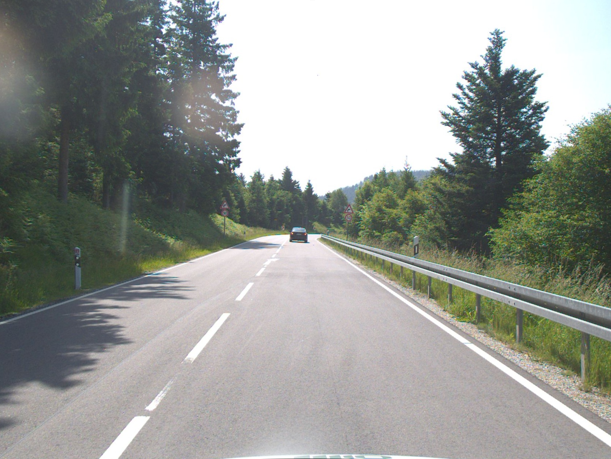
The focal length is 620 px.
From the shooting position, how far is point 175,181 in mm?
50754

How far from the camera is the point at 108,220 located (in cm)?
2889

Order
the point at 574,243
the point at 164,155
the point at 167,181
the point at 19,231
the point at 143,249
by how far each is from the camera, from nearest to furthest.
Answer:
1. the point at 19,231
2. the point at 574,243
3. the point at 143,249
4. the point at 164,155
5. the point at 167,181

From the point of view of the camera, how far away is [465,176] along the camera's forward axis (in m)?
34.9

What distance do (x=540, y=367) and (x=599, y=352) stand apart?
0.71 metres

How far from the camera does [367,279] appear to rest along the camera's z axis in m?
18.2

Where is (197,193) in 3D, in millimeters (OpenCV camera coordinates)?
(-10957, -3501, 62521)

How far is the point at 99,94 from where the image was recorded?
26365mm

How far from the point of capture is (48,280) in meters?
14.3

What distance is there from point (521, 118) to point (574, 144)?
15589 mm

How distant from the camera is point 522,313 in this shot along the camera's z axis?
8.61 meters

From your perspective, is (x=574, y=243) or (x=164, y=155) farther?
(x=164, y=155)

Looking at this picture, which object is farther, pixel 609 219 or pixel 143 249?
pixel 143 249

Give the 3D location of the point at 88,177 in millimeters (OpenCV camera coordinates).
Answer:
(-14130, -3242, 40216)

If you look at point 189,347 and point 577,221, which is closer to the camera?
point 189,347

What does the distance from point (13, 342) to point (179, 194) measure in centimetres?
4439

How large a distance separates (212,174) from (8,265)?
157 feet

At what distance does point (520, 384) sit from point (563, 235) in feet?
60.4

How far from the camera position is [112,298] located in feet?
43.7

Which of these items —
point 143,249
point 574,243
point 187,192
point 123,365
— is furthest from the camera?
point 187,192

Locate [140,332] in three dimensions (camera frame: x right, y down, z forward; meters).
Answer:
(-2.37, 1.41, 8.90)

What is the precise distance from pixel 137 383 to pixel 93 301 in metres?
7.43

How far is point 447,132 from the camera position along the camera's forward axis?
120ft
